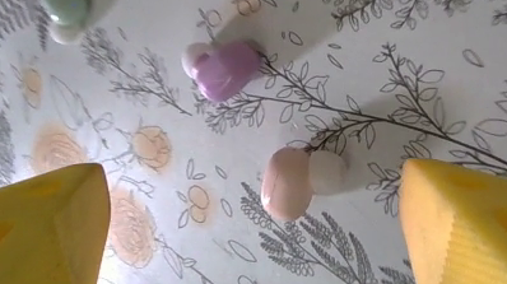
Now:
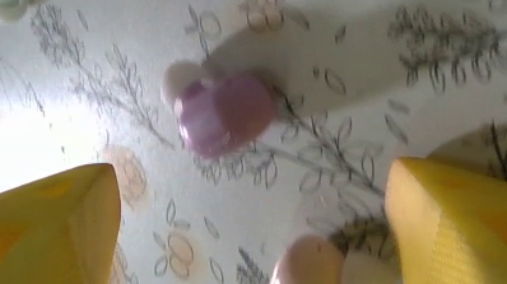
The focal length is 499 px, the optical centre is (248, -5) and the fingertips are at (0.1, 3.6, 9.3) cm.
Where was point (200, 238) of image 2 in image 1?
[213, 184]
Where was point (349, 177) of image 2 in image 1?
[311, 104]
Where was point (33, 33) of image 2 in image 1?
[82, 52]
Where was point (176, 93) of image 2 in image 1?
[192, 63]
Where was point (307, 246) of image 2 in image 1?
[285, 150]
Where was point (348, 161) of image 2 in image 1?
[309, 92]
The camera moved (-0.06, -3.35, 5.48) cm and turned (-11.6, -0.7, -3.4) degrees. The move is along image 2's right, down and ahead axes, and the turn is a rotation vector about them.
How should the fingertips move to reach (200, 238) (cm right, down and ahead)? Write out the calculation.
In image 1: (213, 184)
Lens distortion: small
Without the rotation = (213, 184) rotated by (11.6, 0.7, 3.4) degrees = (213, 73)
Disparity in y = 73 - 238 = -165 px
Pixels from centre = 73 - (-5) = 78 px
Depth = (focal length * move down - pixels from centre * move ahead) / disparity = (499 * (-3.35) - 78 * 5.48) / (-165) = (-1671.65 - 427.44) / (-165) = -2099.09 / (-165) = 12.7 cm
Right of the camera = (x - centre x) * depth / focal length = (200 - 248) * 12.7 / 499 = -1.2 cm
Down from the camera = (y - centre y) * depth / focal length = (238 - (-5)) * 12.7 / 499 = 6.2 cm
Offset = (right, down, depth) - fingertips = (-1.2, 6.2, 12.7) - (0.1, 3.6, 9.3) = (-1.3, 2.6, 3.4) cm
Between the fingers? no
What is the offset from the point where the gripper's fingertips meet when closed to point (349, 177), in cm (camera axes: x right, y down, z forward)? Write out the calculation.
In image 1: (311, 104)
Lens distortion: small
Without the rotation = (311, 104) rotated by (11.6, 0.7, 3.4) degrees = (312, 5)
Disparity in y = 5 - 177 = -172 px
Pixels from centre = 5 - (-5) = 10 px
Depth = (focal length * move down - pixels from centre * move ahead) / disparity = (499 * (-3.35) - 10 * 5.48) / (-172) = (-1671.65 - 54.8) / (-172) = -1726.45 / (-172) = 10.0 cm
Right of the camera = (x - centre x) * depth / focal length = (349 - 248) * 10.0 / 499 = 2.0 cm
Down from the camera = (y - centre y) * depth / focal length = (177 - (-5)) * 10.0 / 499 = 3.6 cm
Offset = (right, down, depth) - fingertips = (2.0, 3.6, 10.0) - (0.1, 3.6, 9.3) = (1.9, 0.0, 0.7) cm
Between the fingers? maybe
